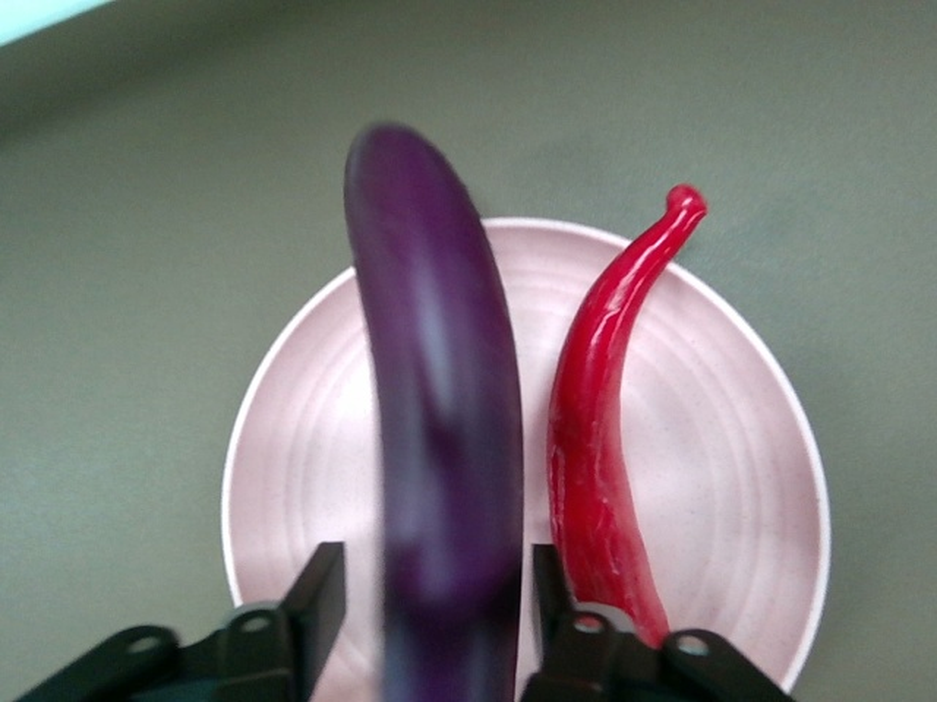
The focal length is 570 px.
The fingertips would draw even with the chili after a forward move of 0.032 m.
For a straight-on approach to the plate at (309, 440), shift the end effector 0.050 m to the left and 0.027 m up.
The side offset from the fingertips to the chili works out to 0.051 m to the right.
Pointing the TCP at the chili means moving it in the image up.
The gap from the gripper tips to the eggplant is around 0.052 m.
Along where the gripper points, the separation between its tips and the plate is 0.048 m.
